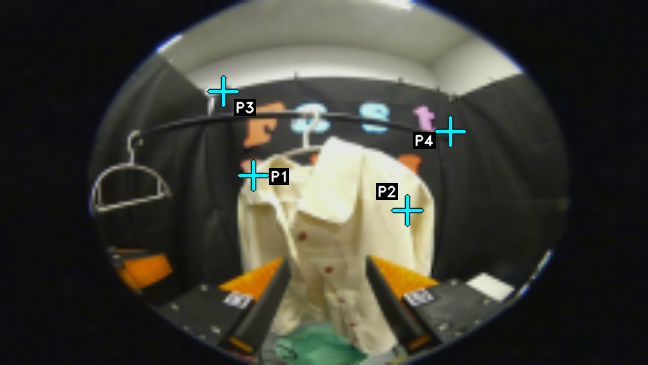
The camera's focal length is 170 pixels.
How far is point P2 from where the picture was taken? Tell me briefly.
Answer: The camera is 19.8 cm from point P2.
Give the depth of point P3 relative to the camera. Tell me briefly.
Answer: 95.9 cm.
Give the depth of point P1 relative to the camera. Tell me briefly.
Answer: The depth is 32.1 cm.
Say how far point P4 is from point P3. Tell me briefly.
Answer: 191.2 cm or so.
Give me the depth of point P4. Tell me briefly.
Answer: 91.5 cm from the camera.
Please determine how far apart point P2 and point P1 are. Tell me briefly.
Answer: It comes to 29.9 cm.
